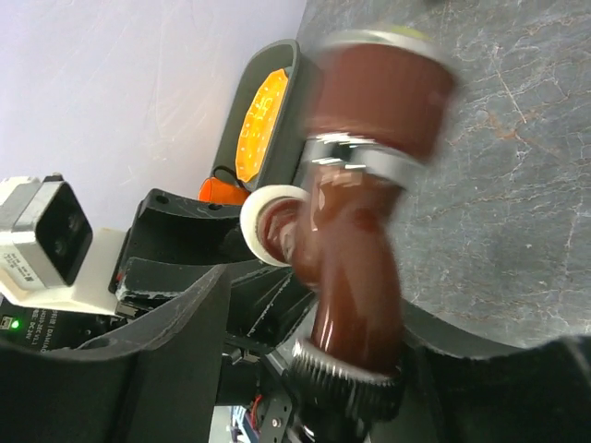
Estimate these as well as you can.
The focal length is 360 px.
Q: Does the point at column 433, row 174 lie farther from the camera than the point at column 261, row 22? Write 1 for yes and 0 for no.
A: 0
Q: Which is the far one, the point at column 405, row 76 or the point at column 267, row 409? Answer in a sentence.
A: The point at column 267, row 409 is deeper.
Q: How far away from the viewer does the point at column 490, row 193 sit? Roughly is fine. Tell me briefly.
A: Looks like 27 centimetres.
